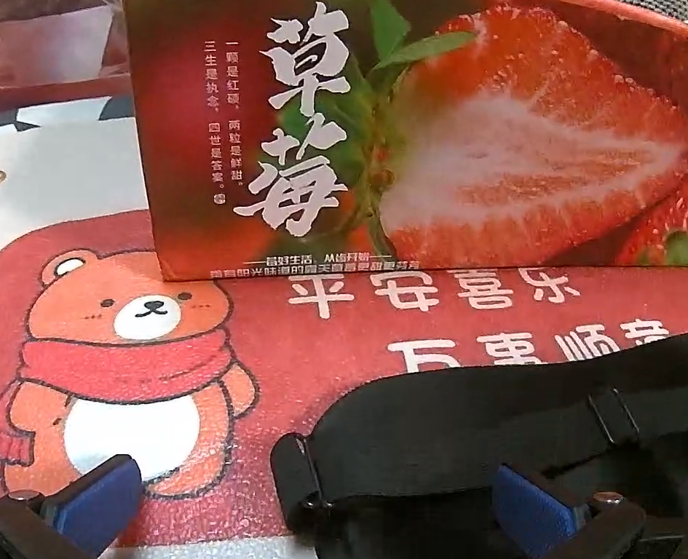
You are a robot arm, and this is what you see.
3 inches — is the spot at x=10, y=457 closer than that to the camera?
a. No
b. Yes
a
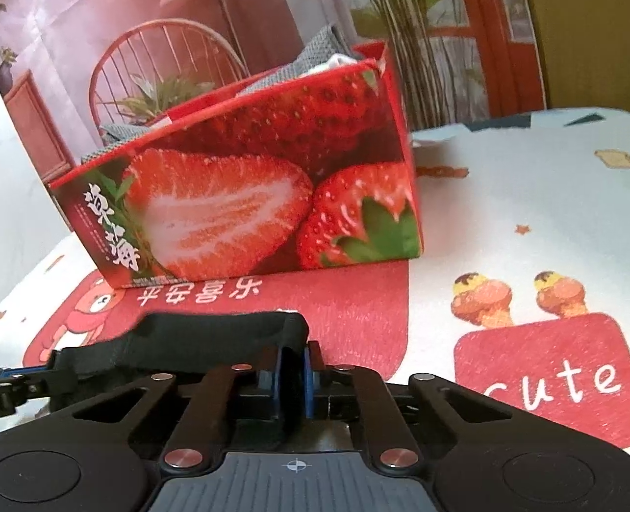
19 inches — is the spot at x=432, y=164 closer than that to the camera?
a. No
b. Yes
b
